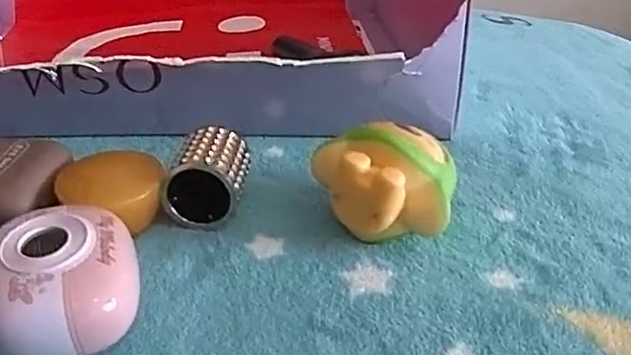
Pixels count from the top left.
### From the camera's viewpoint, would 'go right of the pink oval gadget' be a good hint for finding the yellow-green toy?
yes

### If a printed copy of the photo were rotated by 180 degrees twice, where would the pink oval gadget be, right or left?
left

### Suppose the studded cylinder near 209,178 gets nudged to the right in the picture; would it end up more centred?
yes

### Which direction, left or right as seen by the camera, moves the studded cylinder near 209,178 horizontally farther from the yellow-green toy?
left

